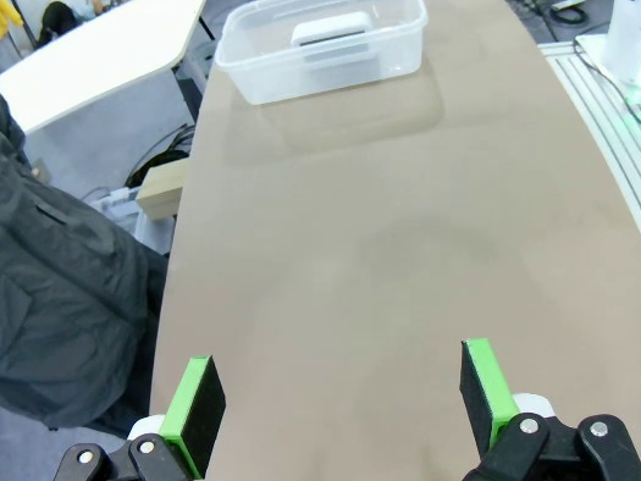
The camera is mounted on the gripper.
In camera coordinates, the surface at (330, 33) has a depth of 66.5 centimetres.
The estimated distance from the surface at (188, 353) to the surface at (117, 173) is 208.0 centimetres.
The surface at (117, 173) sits 227.2 centimetres from the camera.
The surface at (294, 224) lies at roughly 56.2 centimetres from the camera.
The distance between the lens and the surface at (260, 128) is 68.0 centimetres.
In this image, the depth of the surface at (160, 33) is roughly 101.8 centimetres.
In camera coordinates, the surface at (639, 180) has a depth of 60.4 centimetres.
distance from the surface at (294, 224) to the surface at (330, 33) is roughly 33.3 centimetres
